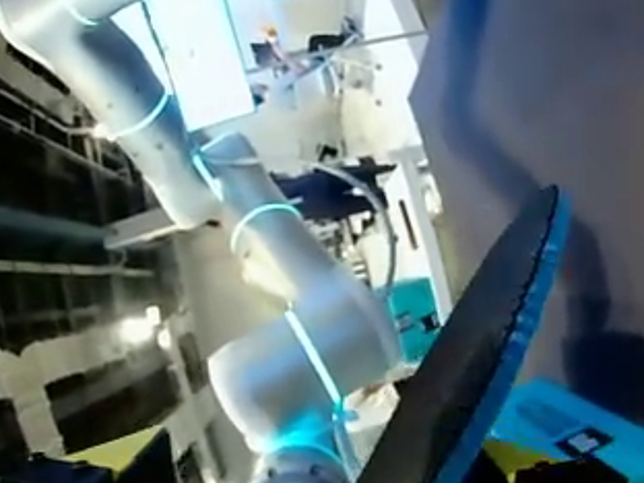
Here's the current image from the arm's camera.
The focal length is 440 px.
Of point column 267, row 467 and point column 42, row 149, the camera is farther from point column 42, row 149.
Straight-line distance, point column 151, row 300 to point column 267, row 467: 717 cm.
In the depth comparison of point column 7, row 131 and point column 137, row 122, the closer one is point column 137, row 122.
